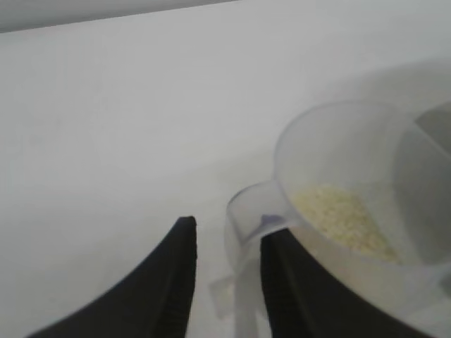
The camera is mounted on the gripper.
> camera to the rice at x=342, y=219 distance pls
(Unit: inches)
About 7.8 in.
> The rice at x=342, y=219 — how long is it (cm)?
About 5.7 cm.
